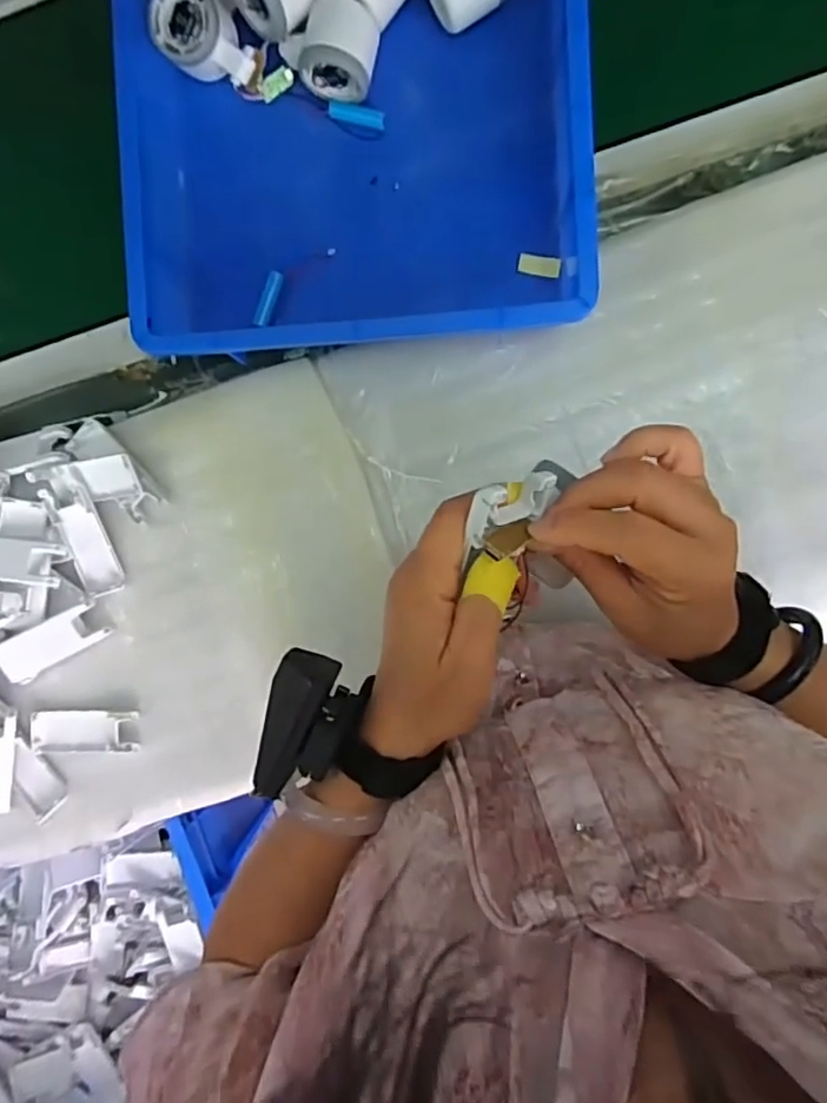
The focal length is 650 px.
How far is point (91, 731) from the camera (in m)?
0.61
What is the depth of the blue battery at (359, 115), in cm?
56.7
